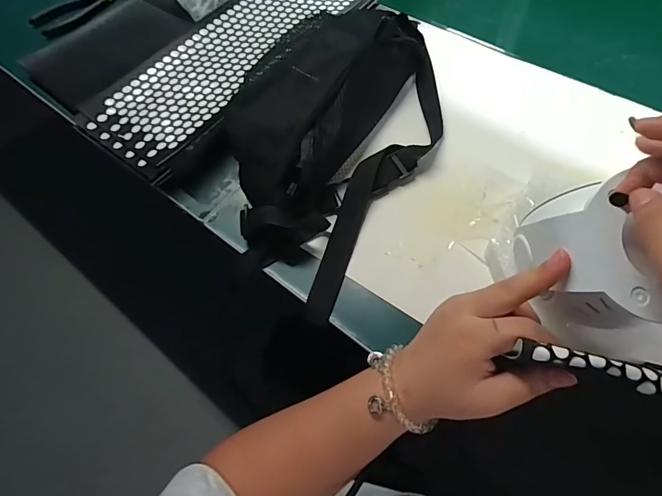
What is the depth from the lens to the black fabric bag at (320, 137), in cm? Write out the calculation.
Edge pixels: (405, 15), (251, 260)
Physical span across the view ~ 30.0 cm
Span in the image = sqrt((405 - 251)**2 + (260 - 15)**2) = 289 px
Focal length ~ 400 px
Distance from the camera = focal length * physical span / span in the image = 400 * 30.0 / 289 = 41.5 cm
